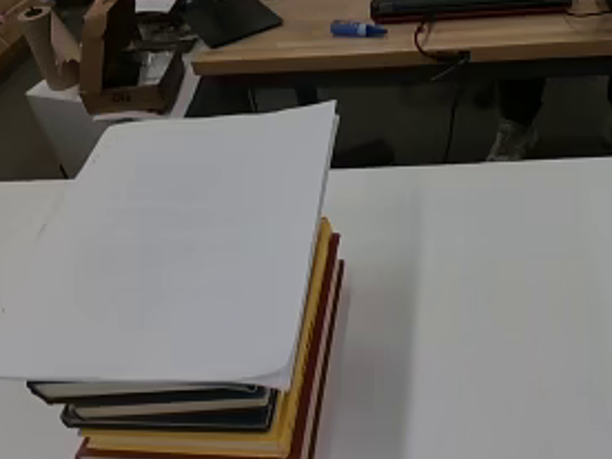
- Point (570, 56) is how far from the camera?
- 118 centimetres.
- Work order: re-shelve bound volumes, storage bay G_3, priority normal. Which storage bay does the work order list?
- The work order lists storage bay G_3.
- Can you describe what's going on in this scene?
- A stack of books with sheets of white paper on top sits on a white table. Behind it is a wooden surface holding a few items, with an open cardboard box off to the left. Someone's shoe can be seen under the far desk.
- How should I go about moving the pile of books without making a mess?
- Take the loose paper off the top first, then support the books from underneath with both hands and keep them level.
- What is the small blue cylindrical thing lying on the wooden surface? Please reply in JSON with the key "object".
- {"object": "marker"}
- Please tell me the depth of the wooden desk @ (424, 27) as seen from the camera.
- 128 centimetres.
